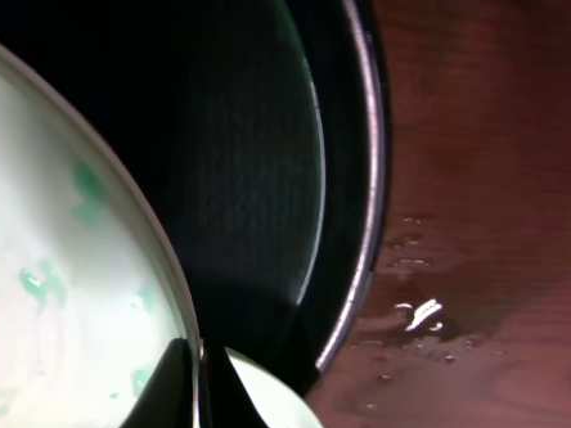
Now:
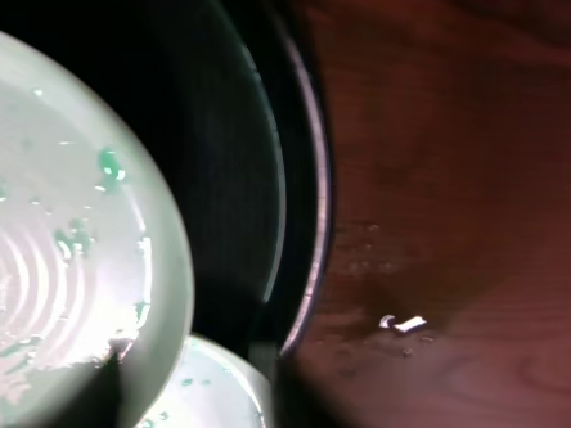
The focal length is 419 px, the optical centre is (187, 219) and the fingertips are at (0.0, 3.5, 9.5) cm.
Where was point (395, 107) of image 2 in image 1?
[462, 77]
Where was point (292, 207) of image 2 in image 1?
[334, 198]
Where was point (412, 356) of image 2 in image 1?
[455, 362]
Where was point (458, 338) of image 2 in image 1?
[508, 342]
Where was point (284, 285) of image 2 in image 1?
[320, 288]
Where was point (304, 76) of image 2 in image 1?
[360, 35]
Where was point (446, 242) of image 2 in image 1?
[507, 236]
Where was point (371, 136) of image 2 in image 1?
[430, 116]
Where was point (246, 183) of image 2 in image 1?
[279, 169]
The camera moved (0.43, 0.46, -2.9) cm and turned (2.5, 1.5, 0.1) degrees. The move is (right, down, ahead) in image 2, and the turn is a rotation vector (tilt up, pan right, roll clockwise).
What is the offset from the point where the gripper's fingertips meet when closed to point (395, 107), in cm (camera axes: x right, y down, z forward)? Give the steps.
In image 1: (462, 77)
Lens distortion: small
Without the rotation = (462, 77) rotated by (-2.5, -1.5, -0.1) degrees = (443, 99)
Shift in x = 443 - 395 = 48 px
Pixels from centre = 443 - 187 = 256 px
Depth = (focal length * move right - pixels from centre * move ahead) / shift = (419 * 0.43 - 256 * (-2.9)) / 48 = (180.17 - (-742.4)) / 48 = 922.57 / 48 = 19.2 cm
Right of the camera = (x - centre x) * depth / focal length = (395 - 187) * 19.2 / 419 = 9.5 cm
Down from the camera = (y - centre y) * depth / focal length = (107 - 219) * 19.2 / 419 = -5.1 cm
From the fingertips = (right, down, depth) - fingertips = (9.5, -5.1, 19.2) - (0.0, 3.5, 9.5) = (9.5, -8.6, 9.7) cm
Between the fingers? no
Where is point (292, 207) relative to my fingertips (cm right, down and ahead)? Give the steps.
In image 1: (334, 198)
Lens distortion: small
Without the rotation = (334, 198) rotated by (-2.5, -1.5, -0.1) degrees = (322, 216)
Shift in x = 322 - 292 = 30 px
Pixels from centre = 322 - 187 = 135 px
Depth = (focal length * move right - pixels from centre * move ahead) / shift = (419 * 0.43 - 135 * (-2.9)) / 30 = (180.17 - (-391.5)) / 30 = 571.67 / 30 = 19.1 cm
Right of the camera = (x - centre x) * depth / focal length = (292 - 187) * 19.1 / 419 = 4.8 cm
Down from the camera = (y - centre y) * depth / focal length = (207 - 219) * 19.1 / 419 = -0.5 cm
From the fingertips = (right, down, depth) - fingertips = (4.8, -0.5, 19.1) - (0.0, 3.5, 9.5) = (4.8, -4.0, 9.6) cm
Between the fingers? no
